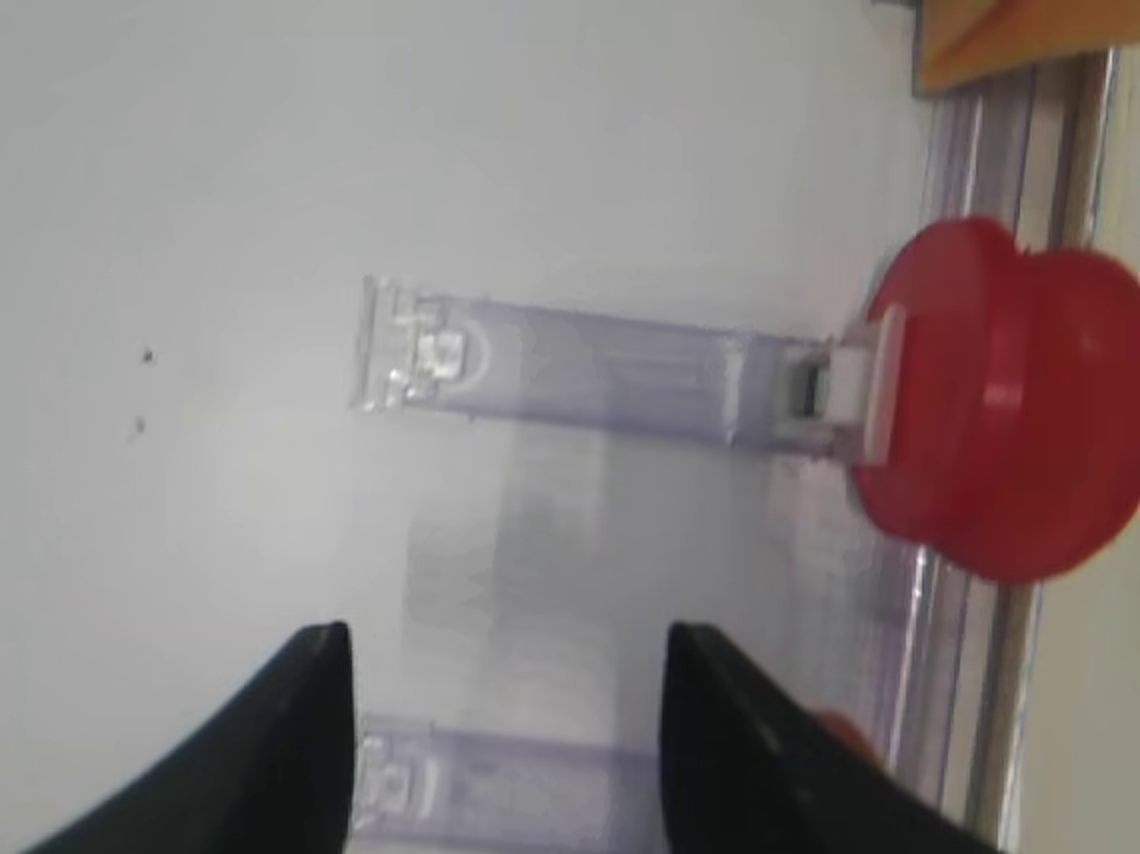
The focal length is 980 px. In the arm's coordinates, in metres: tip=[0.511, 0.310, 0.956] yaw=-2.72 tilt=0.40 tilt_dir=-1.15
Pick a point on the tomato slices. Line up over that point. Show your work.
Tomato slices: at (1001, 429)
Where the gripper would land: (501, 542)
Offset right in the image ≈ 0.111 m
Offset up in the image ≈ 0.030 m
Image right, in the arm's axes = (cos(yaw), sin(yaw)) = (cos(-2.72), sin(-2.72)) = (-0.912, -0.409)
Image up, in the arm's axes = (-sin(yaw), cos(yaw)) = (0.409, -0.912)
Move = offset right * image right + offset up * image up = 0.111 * (-0.912, -0.409) + 0.030 * (0.409, -0.912) = (-0.089, -0.073) m
Target = tip + move = (0.511, 0.310) + (-0.089, -0.073) = (0.422, 0.237) m
Length of the move = sqrt((-0.089)^2 + (-0.073)^2) = 0.115 m
Lined up before the move (within 0.02 m)? 0.115 >= 0.02, so no
